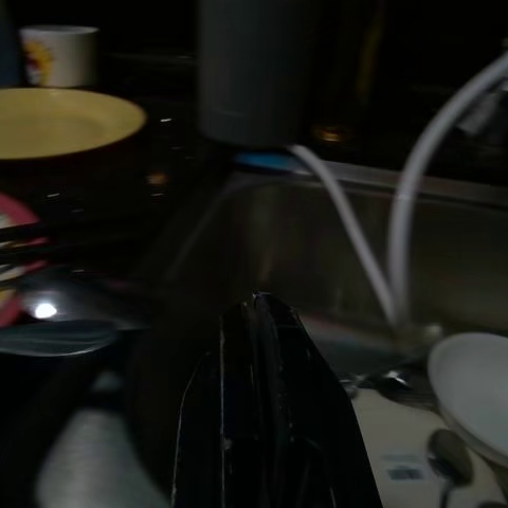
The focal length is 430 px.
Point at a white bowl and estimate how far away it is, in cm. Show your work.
Location: (500, 396)
Edge pixels: (492, 334), (492, 459)
Span in the image = 459 - 334 = 125 px
True span ≈ 11.8 cm
Distance = focal length · true span / span in the image = 430 · 11.8 / 125 = 40.6 cm
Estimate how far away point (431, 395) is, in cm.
41.9
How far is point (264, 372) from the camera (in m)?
0.077
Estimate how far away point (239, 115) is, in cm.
40.3
